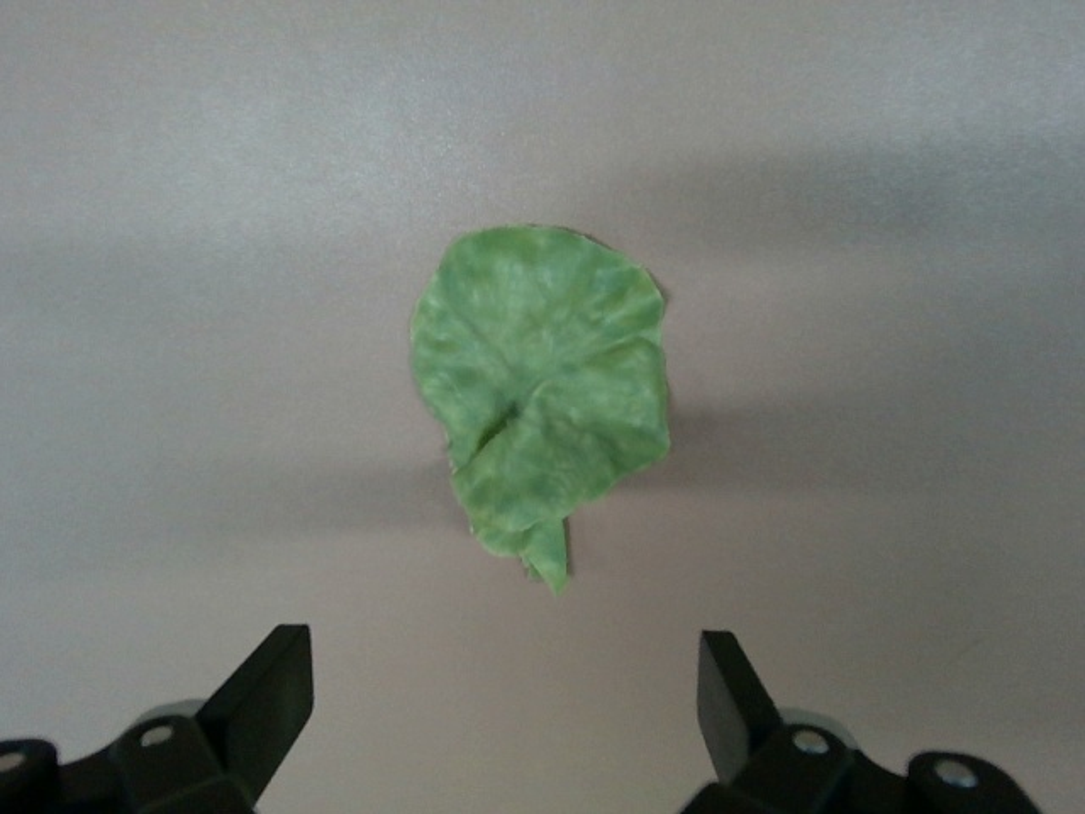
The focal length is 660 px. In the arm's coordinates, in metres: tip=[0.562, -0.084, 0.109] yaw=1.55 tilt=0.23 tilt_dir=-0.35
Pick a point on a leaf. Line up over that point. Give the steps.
Leaf: pixel (538, 399)
Going straight down, the gripper lands at: (540, 494)
Gap right in the image ≈ -0.001 m
Gap up in the image ≈ 0.037 m
Image right, in the arm's axes = (cos(yaw), sin(yaw)) = (cos(1.55), sin(1.55)) = (0.021, 1.000)
Image up, in the arm's axes = (-sin(yaw), cos(yaw)) = (-1.000, 0.021)
Move = gap right * image right + gap up * image up = -0.001 * (0.021, 1.000) + 0.037 * (-1.000, 0.021) = (-0.037, 0.000) m
Target = tip + move = (0.562, -0.084) + (-0.037, 0.000) = (0.525, -0.084) m
Length of the move = sqrt((-0.037)^2 + 0.000^2) = 0.037 m
Lined up already (within 0.02 m)? 0.037 >= 0.02, so no
